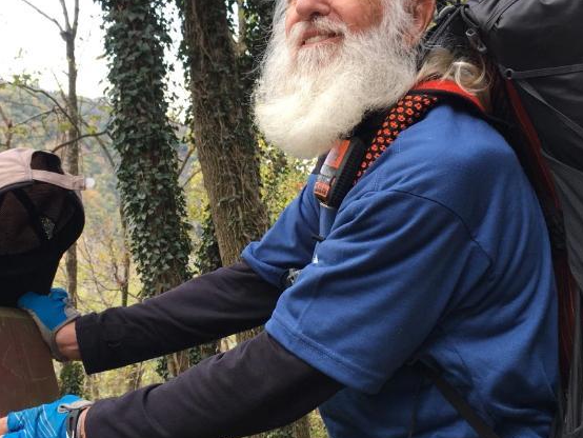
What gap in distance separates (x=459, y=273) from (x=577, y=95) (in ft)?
1.46

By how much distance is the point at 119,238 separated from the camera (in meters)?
22.9

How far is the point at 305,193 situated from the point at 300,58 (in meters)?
0.44

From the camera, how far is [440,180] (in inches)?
62.5

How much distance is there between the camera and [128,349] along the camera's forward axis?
236 centimetres

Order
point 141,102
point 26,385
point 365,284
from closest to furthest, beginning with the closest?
point 365,284
point 26,385
point 141,102

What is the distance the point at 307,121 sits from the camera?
6.82 ft

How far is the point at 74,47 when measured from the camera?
17.3 meters

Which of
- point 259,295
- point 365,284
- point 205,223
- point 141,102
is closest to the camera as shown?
point 365,284

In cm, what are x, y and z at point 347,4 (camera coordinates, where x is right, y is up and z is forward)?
(16, 60, 212)

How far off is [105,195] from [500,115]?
44.8 m

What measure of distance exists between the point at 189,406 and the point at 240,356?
16cm

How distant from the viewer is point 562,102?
164 centimetres

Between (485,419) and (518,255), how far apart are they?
37 centimetres

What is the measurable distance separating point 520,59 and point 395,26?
506 mm

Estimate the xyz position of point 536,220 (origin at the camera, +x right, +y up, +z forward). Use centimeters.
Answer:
(55, 0, 173)

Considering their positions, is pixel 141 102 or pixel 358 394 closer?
pixel 358 394

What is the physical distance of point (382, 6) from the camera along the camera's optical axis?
213cm

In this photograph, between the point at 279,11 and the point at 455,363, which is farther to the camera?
the point at 279,11

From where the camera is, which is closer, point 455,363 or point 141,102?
point 455,363

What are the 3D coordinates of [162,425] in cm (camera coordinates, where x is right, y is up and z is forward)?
(-29, -46, 166)

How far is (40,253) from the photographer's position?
2.32 meters

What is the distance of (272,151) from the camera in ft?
36.3
